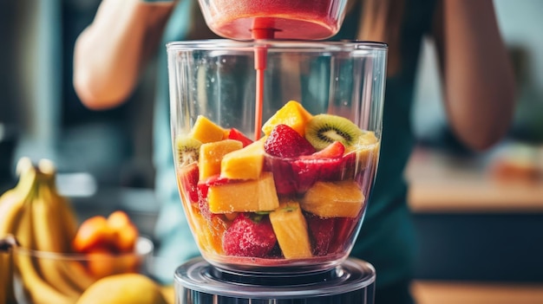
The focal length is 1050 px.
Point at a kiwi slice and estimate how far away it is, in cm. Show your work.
Position in the image: (331, 131)
Edges: (305, 130), (363, 132)
Span in pixels = √((363 − 305)² + (132 − 130)²) = 58 px
Physical span ≈ 4.4 cm
Distance from the camera = focal length × physical span ÷ span in pixels = 1050 × 4.4 ÷ 58 = 79.7 cm
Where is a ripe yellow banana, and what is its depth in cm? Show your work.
Position in the image: (49, 241)
Edges: (41, 177), (62, 294)
Span in pixels = √((62 − 41)² + (294 − 177)²) = 119 px
Physical span ≈ 11.7 cm
Distance from the camera = focal length × physical span ÷ span in pixels = 1050 × 11.7 ÷ 119 = 103.2 cm
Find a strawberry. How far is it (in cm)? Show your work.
Position in the image: (249, 236)
Edges: (223, 241), (273, 233)
Span in pixels = √((273 − 223)² + (241 − 233)²) = 51 px
Physical span ≈ 3.8 cm
Distance from the camera = focal length × physical span ÷ span in pixels = 1050 × 3.8 ÷ 51 = 78.2 cm
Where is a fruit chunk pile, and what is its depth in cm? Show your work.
Position in the image: (276, 185)
Edges: (182, 194), (373, 173)
Span in pixels = √((373 − 182)² + (194 − 173)²) = 192 px
Physical span ≈ 14.5 cm
Distance from the camera = focal length × physical span ÷ span in pixels = 1050 × 14.5 ÷ 192 = 79.3 cm
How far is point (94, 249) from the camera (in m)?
1.034
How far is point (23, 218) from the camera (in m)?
1.033
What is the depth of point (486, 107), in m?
1.206
